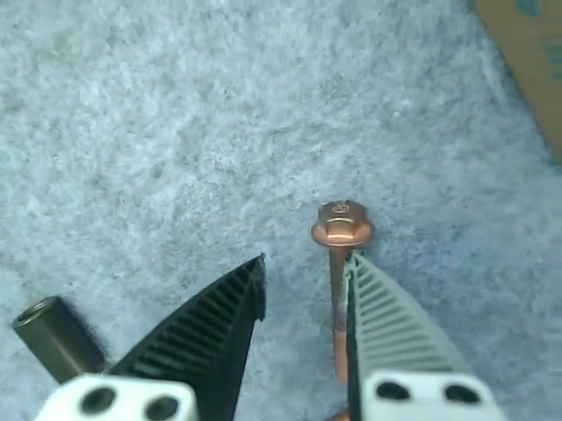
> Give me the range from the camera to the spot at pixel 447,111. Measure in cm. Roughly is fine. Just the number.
12
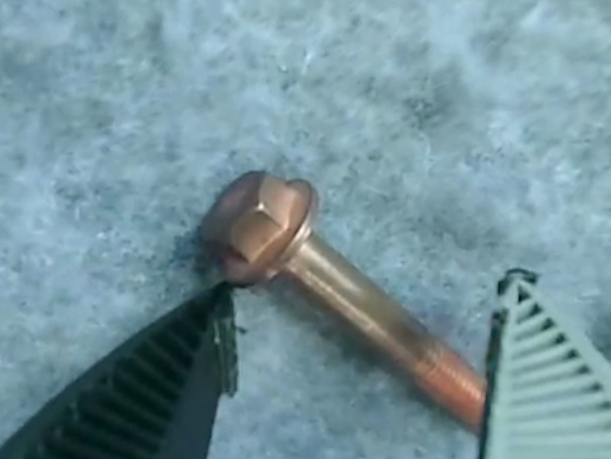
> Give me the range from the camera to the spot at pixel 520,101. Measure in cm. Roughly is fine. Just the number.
13
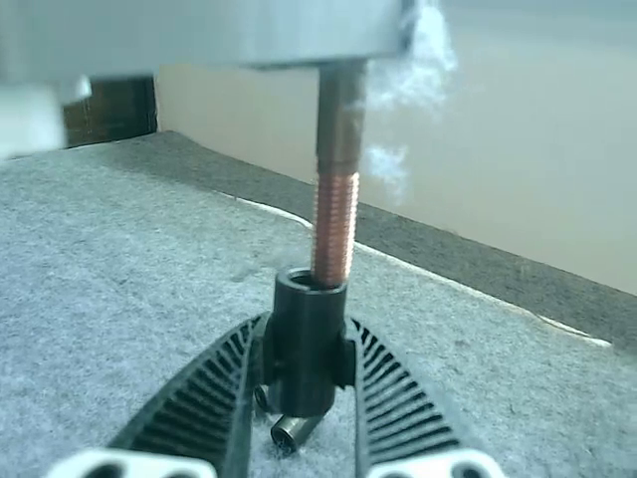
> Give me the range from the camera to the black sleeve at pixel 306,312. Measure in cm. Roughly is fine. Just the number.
11
